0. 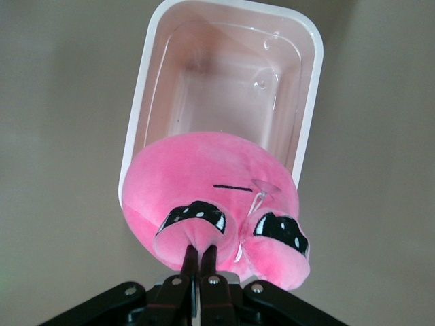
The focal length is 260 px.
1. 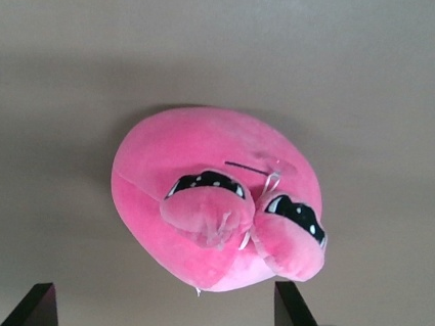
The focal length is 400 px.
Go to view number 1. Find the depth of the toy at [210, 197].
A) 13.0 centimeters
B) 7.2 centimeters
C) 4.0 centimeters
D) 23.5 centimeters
D) 23.5 centimeters
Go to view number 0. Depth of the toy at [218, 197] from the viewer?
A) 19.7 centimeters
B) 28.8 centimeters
A) 19.7 centimeters
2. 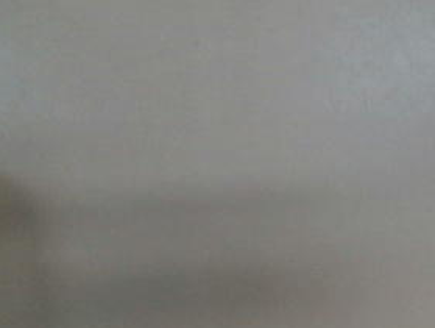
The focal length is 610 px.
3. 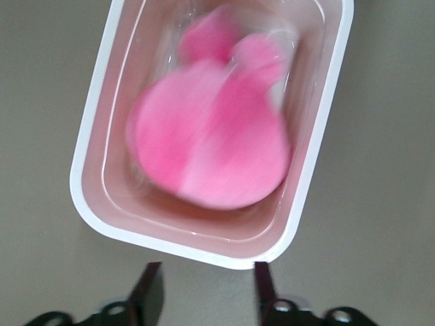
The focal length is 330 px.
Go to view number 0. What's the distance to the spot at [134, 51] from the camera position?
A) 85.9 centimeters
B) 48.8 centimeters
B) 48.8 centimeters
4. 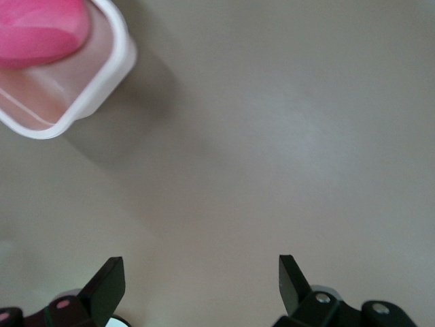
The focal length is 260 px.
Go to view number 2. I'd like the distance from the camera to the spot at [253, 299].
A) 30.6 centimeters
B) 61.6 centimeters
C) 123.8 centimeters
B) 61.6 centimeters
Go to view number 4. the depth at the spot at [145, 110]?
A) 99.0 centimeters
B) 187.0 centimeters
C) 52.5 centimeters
C) 52.5 centimeters
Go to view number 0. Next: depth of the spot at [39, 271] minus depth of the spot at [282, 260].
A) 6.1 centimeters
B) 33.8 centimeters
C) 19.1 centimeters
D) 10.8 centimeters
B) 33.8 centimeters
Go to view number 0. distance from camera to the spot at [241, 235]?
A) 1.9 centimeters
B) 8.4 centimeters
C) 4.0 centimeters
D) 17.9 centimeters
D) 17.9 centimeters
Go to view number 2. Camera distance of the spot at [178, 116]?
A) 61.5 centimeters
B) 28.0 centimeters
A) 61.5 centimeters
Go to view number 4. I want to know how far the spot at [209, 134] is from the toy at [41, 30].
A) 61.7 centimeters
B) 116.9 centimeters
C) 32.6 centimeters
C) 32.6 centimeters
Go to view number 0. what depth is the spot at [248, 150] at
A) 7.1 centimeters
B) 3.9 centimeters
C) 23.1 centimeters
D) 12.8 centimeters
C) 23.1 centimeters
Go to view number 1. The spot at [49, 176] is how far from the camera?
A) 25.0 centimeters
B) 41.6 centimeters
B) 41.6 centimeters
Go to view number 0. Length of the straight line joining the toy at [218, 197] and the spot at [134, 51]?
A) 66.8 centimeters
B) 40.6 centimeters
B) 40.6 centimeters
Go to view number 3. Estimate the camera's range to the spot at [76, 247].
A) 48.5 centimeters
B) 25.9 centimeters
A) 48.5 centimeters
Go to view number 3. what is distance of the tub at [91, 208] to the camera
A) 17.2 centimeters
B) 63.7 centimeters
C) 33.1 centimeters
C) 33.1 centimeters
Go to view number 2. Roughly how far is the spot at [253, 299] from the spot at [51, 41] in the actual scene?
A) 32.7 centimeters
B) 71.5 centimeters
A) 32.7 centimeters
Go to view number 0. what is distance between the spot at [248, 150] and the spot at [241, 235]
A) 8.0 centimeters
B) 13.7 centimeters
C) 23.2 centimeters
A) 8.0 centimeters
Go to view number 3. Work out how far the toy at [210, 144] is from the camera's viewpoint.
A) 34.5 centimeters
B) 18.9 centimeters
A) 34.5 centimeters
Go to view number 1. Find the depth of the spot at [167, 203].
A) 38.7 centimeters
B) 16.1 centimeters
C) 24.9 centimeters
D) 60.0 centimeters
C) 24.9 centimeters
